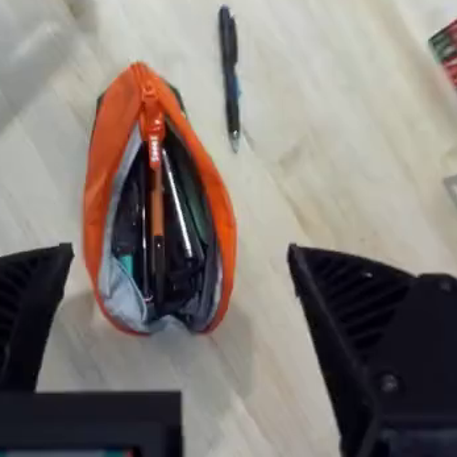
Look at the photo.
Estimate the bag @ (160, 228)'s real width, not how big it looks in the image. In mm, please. about 109 millimeters
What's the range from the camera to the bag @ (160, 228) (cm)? about 40.0 centimeters
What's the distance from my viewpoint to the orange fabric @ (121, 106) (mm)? about 376 millimeters
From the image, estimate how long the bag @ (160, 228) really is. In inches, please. about 8.0 inches
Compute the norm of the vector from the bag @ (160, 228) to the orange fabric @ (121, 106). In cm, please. about 10.4 centimeters
